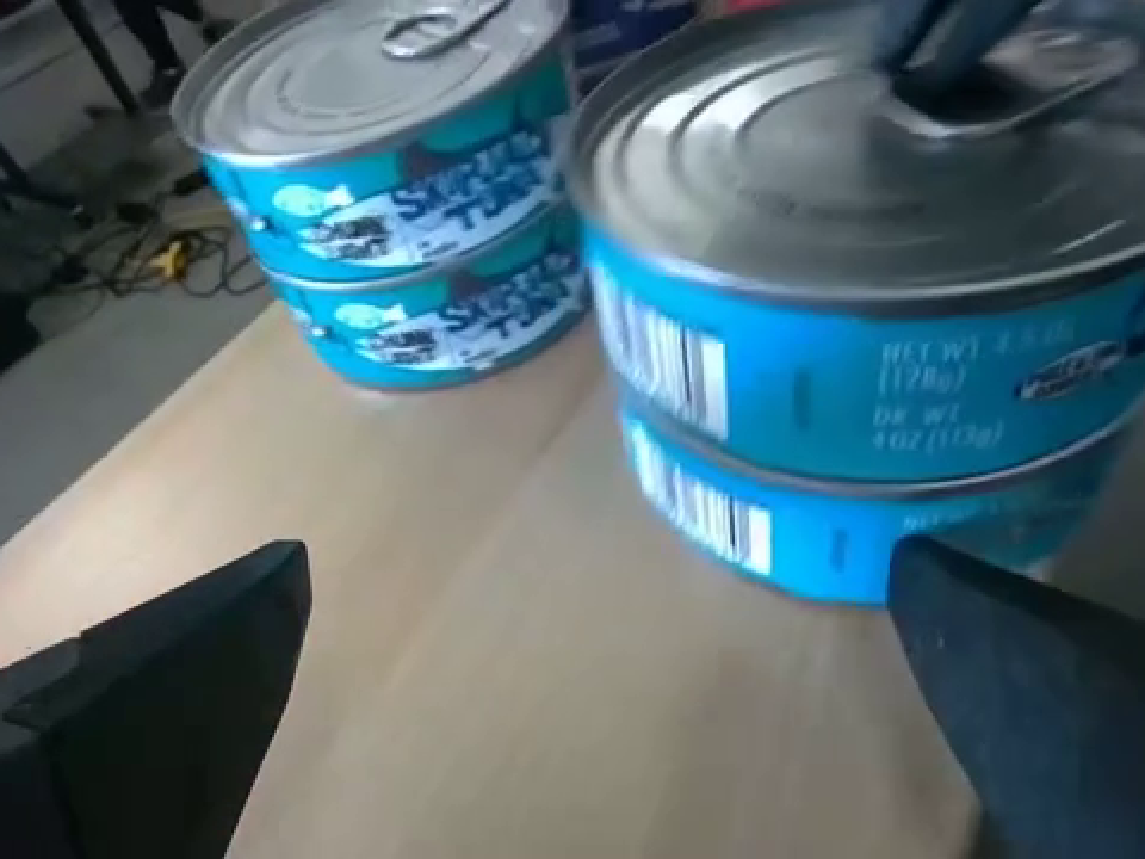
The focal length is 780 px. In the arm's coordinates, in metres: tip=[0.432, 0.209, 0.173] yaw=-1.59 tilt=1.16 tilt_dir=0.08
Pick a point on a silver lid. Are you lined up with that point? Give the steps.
Silver lid: pixel (332, 72)
Where the gripper would land if lowered straight down: (624, 643)
Error right in the picture ≈ -0.044 m
Error up in the picture ≈ 0.102 m
Picture right, in the arm's axes = (cos(yaw), sin(yaw)) = (cos(-1.59), sin(-1.59)) = (-0.019, -1.000)
Picture up, in the arm's axes = (-sin(yaw), cos(yaw)) = (1.000, -0.019)
Move = error right × picture right + error up × picture up = -0.044 × (-0.019, -1.000) + 0.102 × (1.000, -0.019) = (0.103, 0.042) m
Target = tip + move = (0.432, 0.209) + (0.103, 0.042) = (0.535, 0.251) m
Distance to move = √(0.103² + 0.042²) = 0.111 m
Lined up (within 0.02 m)? 0.111 ≥ 0.02, so no
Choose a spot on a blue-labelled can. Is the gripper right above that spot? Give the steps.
Blue-labelled can: pixel (423, 330)
Where the gripper would land if lowered straight down: (624, 643)
Error right in the picture ≈ -0.035 m
Error up in the picture ≈ 0.068 m
Picture right, in the arm's axes = (cos(yaw), sin(yaw)) = (cos(-1.59), sin(-1.59)) = (-0.019, -1.000)
Picture up, in the arm's axes = (-sin(yaw), cos(yaw)) = (1.000, -0.019)
Move = error right × picture right + error up × picture up = -0.035 × (-0.019, -1.000) + 0.068 × (1.000, -0.019) = (0.069, 0.034) m
Target = tip + move = (0.432, 0.209) + (0.069, 0.034) = (0.501, 0.243) m
Distance to move = √(0.069² + 0.034²) = 0.077 m
Lined up (within 0.02 m)? 0.077 ≥ 0.02, so no
